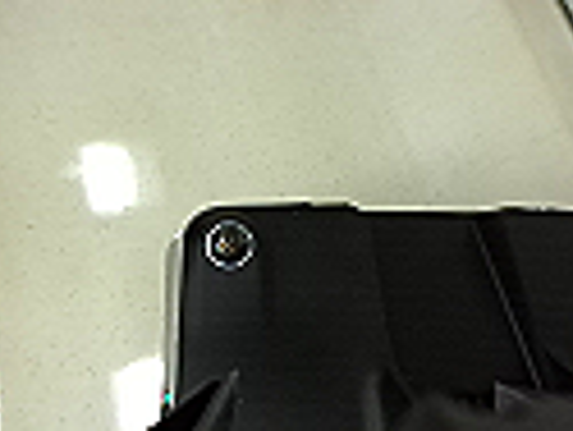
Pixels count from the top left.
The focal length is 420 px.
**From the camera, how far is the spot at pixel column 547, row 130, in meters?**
About 1.03 meters.

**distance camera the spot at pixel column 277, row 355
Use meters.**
0.41 meters.

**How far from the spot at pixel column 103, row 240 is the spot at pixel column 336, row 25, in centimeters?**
I get 72 centimeters.

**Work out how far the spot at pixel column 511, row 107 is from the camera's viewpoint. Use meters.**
Approximately 1.03 meters.

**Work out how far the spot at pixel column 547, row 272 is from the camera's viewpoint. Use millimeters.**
Roughly 523 millimeters.

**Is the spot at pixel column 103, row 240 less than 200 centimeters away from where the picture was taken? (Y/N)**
Y

